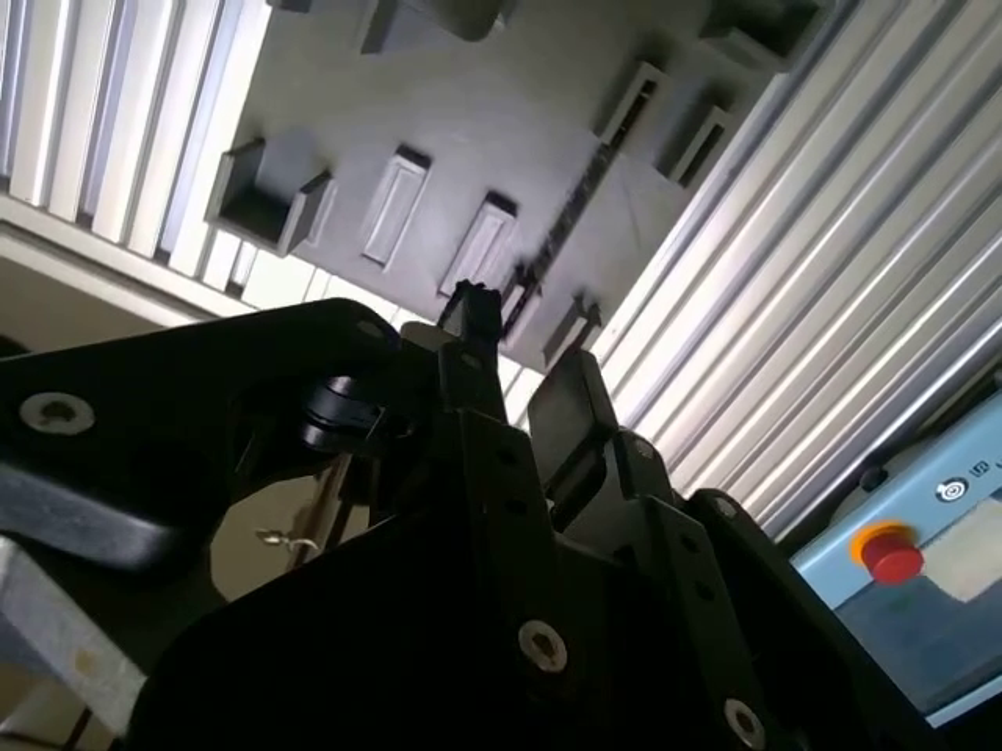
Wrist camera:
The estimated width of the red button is 0.03 m.
